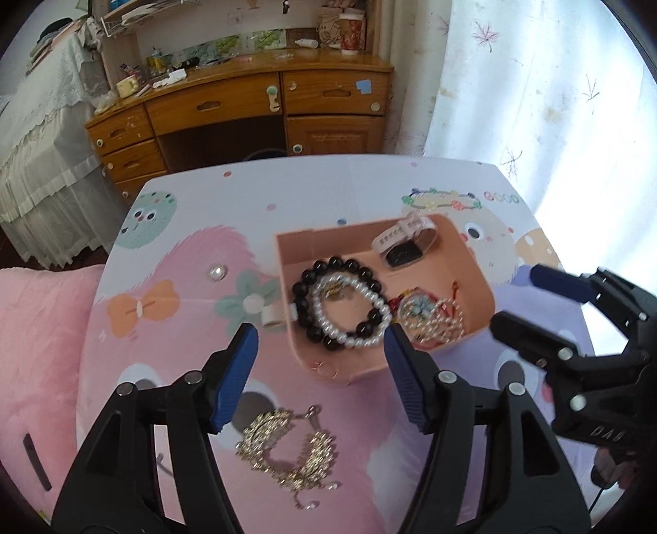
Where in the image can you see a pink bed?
[36, 349]

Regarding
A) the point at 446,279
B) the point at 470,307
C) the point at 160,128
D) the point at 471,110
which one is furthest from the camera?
the point at 160,128

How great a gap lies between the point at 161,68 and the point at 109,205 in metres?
0.737

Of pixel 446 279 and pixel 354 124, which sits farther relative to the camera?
pixel 354 124

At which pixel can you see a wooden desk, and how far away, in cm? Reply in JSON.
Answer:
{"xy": [254, 107], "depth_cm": 68.7}

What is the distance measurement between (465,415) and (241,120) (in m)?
1.008

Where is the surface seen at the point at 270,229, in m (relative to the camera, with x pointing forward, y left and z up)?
(0.288, 0.060, 0.032)

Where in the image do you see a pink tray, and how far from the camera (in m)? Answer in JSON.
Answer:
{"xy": [460, 263], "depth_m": 0.229}

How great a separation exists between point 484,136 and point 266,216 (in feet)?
1.544

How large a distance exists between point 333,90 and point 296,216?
0.594m

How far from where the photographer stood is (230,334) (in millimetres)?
215

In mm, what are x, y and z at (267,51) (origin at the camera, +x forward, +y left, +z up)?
(812, 240, 906)

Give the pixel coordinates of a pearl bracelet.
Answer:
(384, 311)

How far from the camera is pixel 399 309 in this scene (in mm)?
217

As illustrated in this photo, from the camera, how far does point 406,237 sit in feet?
0.707

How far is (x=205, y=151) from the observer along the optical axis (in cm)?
101.0

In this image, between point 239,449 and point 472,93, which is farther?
point 472,93

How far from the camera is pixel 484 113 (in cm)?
37.4

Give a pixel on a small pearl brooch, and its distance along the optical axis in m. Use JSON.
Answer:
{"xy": [216, 272], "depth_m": 0.254}

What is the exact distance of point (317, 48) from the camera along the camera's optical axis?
827 mm

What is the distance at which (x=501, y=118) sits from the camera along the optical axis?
0.345 metres

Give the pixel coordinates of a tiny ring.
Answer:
[327,369]

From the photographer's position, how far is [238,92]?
0.636m
